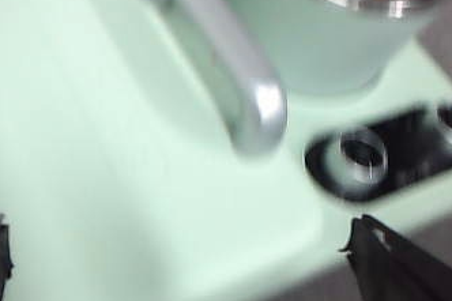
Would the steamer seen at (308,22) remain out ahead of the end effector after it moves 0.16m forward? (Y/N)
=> Y
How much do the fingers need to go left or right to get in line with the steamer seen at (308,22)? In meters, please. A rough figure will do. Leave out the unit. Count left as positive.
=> -0.07
